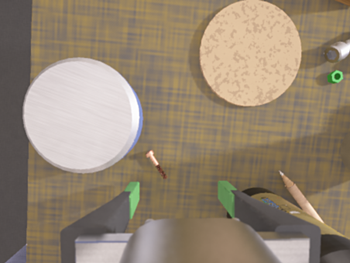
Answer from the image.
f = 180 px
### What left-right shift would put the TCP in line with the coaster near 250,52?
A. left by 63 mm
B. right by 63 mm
B. right by 63 mm

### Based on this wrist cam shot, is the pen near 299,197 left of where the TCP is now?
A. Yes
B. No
B. No

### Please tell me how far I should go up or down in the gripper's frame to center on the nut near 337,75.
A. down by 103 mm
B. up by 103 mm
B. up by 103 mm

